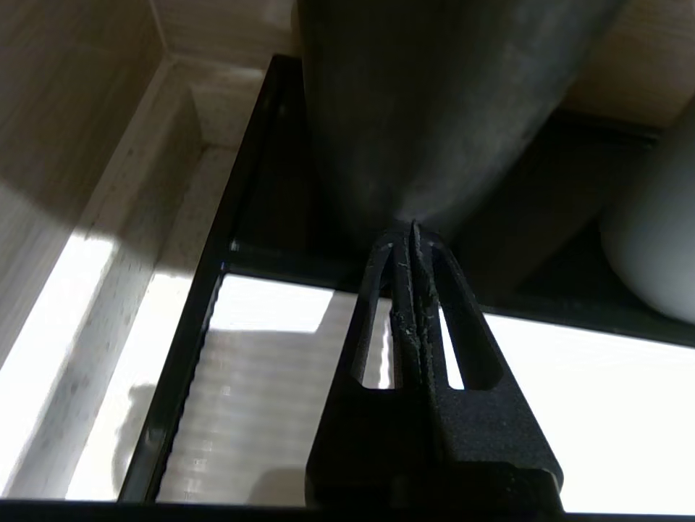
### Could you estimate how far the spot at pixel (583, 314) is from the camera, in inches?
6.3 in

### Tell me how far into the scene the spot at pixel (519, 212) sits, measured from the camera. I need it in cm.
17.9 cm

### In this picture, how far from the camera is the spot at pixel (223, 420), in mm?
137 mm

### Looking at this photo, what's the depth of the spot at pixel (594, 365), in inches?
5.9 in

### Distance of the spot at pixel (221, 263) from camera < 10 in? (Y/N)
Y

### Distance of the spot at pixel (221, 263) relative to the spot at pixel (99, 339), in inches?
2.4 in

